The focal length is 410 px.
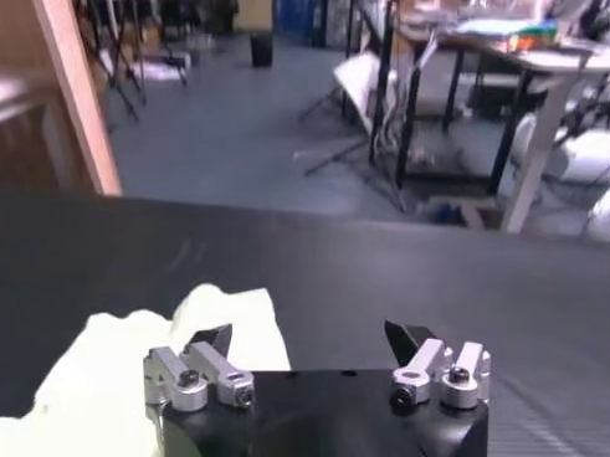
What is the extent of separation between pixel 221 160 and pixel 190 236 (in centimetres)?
219.9

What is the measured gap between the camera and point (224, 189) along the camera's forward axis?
2.178 meters

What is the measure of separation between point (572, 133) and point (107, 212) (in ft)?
5.524

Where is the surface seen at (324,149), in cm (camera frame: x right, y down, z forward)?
(12.6, -51.1, 267.3)

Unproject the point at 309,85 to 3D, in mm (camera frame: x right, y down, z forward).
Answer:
(45, -1428, 4096)

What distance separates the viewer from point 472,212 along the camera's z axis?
1951mm

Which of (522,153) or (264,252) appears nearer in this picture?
(264,252)

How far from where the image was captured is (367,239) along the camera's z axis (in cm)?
37.9

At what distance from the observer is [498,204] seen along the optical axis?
6.667ft

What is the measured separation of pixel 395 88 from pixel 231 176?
1373 millimetres

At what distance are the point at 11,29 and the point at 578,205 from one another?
2443 millimetres

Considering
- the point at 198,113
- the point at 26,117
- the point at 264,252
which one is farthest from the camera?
the point at 198,113

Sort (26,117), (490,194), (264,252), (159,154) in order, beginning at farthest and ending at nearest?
1. (159,154)
2. (490,194)
3. (26,117)
4. (264,252)

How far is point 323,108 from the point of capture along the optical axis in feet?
11.226

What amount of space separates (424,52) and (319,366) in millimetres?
1754

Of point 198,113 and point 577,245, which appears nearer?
point 577,245

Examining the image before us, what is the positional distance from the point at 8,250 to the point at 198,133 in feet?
8.773

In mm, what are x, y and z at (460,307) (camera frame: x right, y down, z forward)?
(115, 59, 307)

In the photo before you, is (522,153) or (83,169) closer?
(83,169)

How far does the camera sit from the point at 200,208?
0.417 meters

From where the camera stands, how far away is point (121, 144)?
8.841 feet

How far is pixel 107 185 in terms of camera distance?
1.085 metres

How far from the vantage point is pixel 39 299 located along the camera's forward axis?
30.0cm
